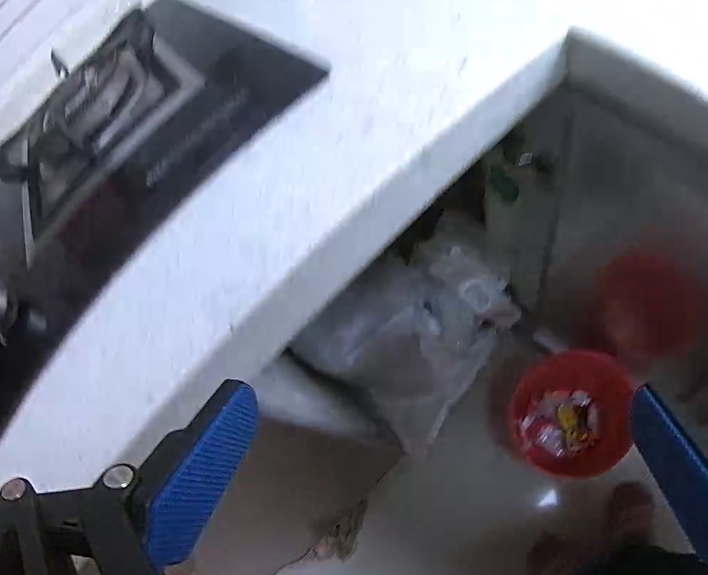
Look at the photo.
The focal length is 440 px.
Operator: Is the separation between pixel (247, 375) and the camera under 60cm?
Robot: yep
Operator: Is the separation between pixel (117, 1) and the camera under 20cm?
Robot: nope
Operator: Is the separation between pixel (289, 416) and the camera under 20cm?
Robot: nope
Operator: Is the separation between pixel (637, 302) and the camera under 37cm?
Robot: nope
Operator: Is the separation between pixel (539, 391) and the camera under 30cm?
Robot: nope
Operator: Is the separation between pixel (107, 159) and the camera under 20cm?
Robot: nope
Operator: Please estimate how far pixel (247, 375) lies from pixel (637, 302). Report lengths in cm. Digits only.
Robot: 46.2
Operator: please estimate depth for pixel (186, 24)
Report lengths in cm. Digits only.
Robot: 37.5
